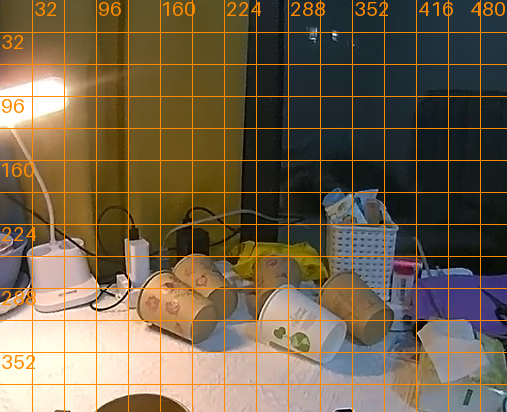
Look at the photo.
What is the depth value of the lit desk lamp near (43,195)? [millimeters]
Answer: 591
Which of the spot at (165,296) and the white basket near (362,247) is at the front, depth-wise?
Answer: spot at (165,296)
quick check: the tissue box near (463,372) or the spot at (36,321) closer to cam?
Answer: tissue box near (463,372)
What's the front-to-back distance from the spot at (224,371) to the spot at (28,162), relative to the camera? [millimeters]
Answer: 131
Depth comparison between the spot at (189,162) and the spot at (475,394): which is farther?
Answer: spot at (189,162)
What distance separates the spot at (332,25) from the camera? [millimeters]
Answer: 715
